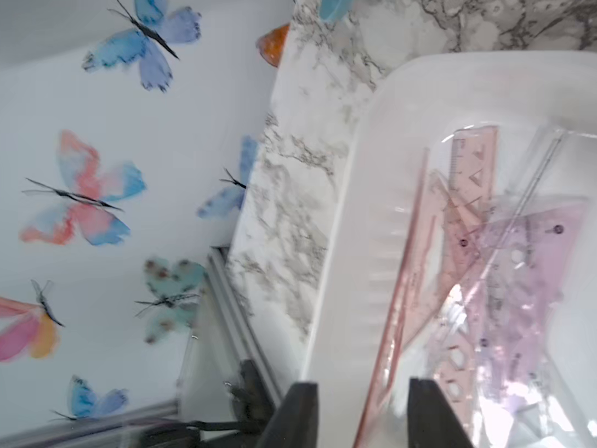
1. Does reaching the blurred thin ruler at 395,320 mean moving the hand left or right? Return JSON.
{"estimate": "right"}
